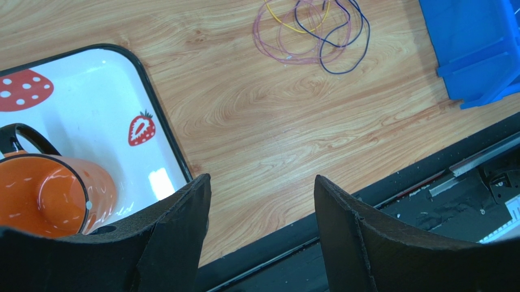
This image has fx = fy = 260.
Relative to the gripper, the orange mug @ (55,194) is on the left.
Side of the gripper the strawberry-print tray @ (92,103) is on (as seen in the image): left
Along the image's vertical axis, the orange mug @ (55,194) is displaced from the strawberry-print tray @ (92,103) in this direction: down.
